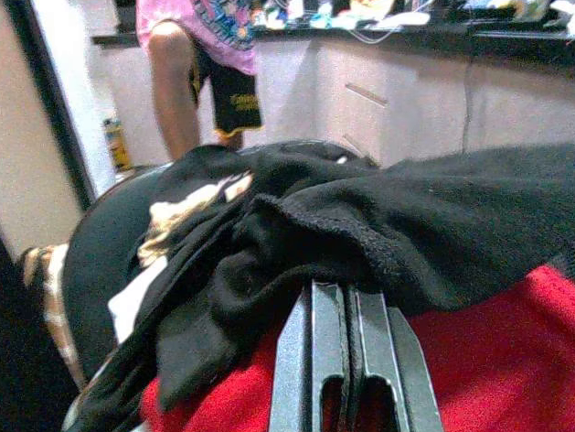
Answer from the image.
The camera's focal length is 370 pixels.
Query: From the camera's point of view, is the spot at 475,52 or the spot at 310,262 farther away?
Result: the spot at 475,52
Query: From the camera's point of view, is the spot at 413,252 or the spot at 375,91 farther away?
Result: the spot at 375,91
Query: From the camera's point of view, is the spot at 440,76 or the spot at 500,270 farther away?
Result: the spot at 440,76
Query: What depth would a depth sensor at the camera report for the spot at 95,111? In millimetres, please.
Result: 991 millimetres
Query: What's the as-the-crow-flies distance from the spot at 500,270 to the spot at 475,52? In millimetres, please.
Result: 806 millimetres
